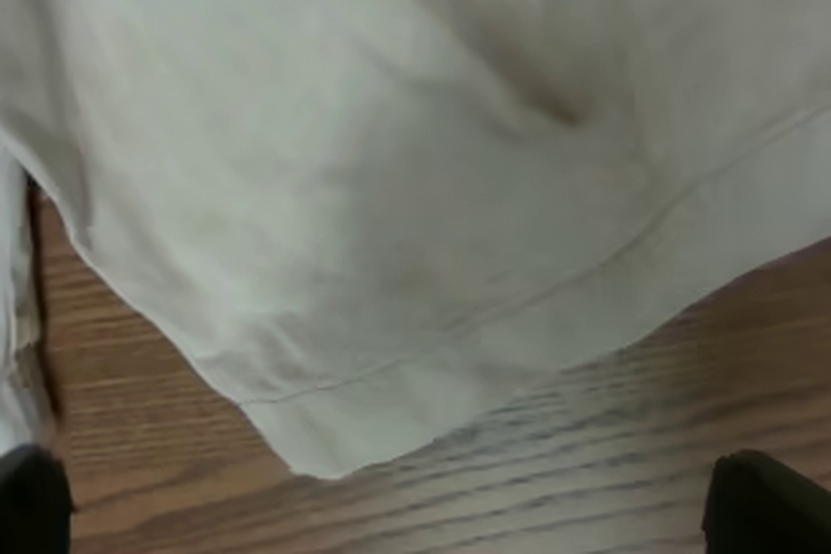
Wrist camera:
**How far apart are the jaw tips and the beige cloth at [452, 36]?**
approx 5.2 in

